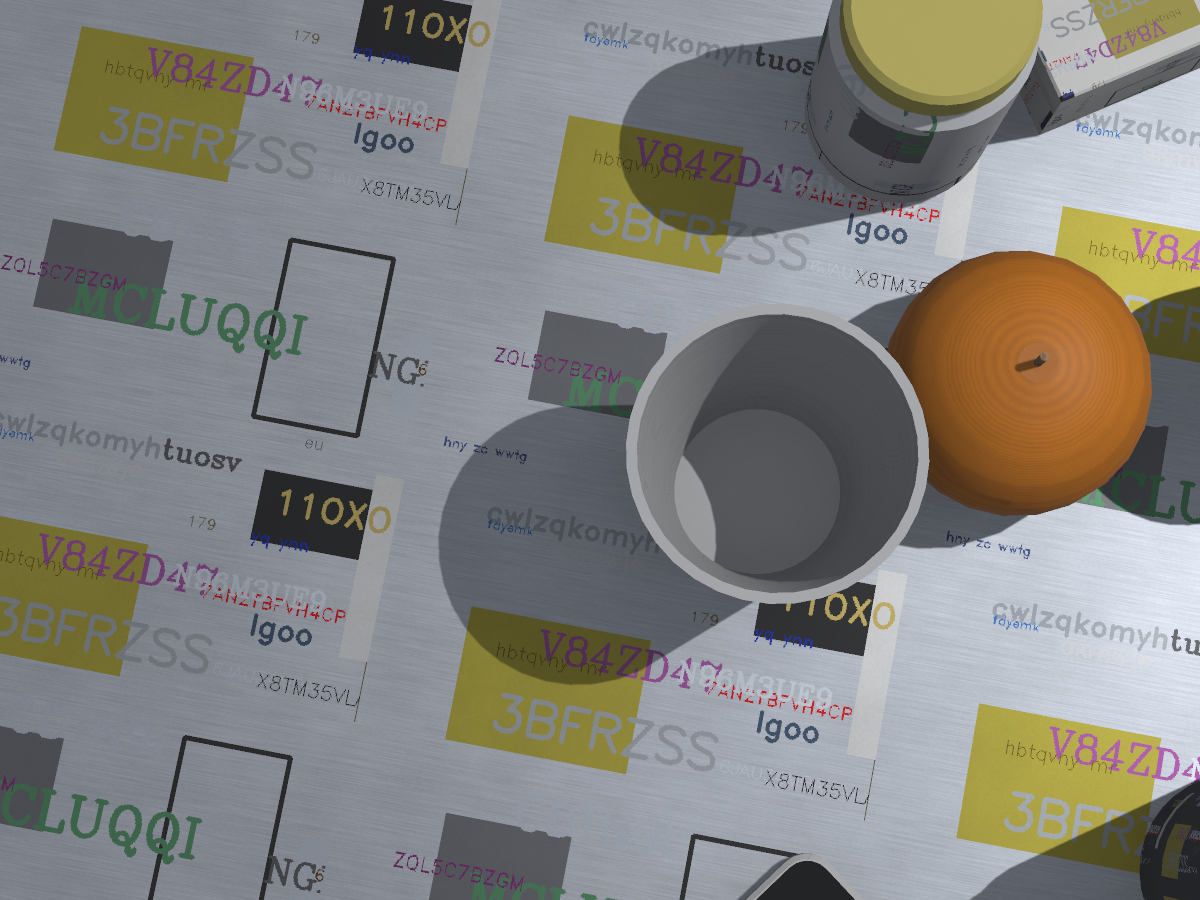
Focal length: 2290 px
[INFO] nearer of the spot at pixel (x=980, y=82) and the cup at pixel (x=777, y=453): spot at pixel (x=980, y=82)
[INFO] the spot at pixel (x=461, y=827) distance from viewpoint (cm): 71
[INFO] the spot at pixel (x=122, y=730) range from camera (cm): 72
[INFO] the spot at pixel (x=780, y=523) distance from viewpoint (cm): 72
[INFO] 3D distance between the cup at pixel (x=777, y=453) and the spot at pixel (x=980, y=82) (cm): 15
